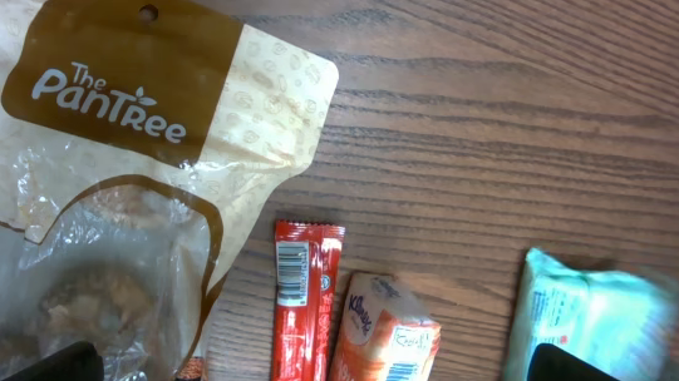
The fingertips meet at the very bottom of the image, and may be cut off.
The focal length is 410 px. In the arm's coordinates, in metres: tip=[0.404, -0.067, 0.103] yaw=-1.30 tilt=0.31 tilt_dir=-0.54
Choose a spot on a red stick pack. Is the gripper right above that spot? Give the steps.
Red stick pack: pixel (306, 243)
Spot straight below the gripper: (256, 237)
Offset right in the image ~ 0.022 m
Offset up in the image ~ -0.002 m
Image right, in the arm's axes = (cos(yaw), sin(yaw)) = (cos(-1.30), sin(-1.30)) = (0.267, -0.964)
Image up, in the arm's axes = (-sin(yaw), cos(yaw)) = (0.964, 0.267)
Move = offset right * image right + offset up * image up = 0.022 * (0.267, -0.964) + (-0.002) * (0.964, 0.267) = (0.004, -0.022) m
New position = tip + move = (0.404, -0.067) + (0.004, -0.022) = (0.408, -0.089) m
Length of the move = sqrt(0.004**2 + (-0.022)**2) = 0.022 m
Lined up (within 0.02 m)? 0.022 >= 0.02, so no
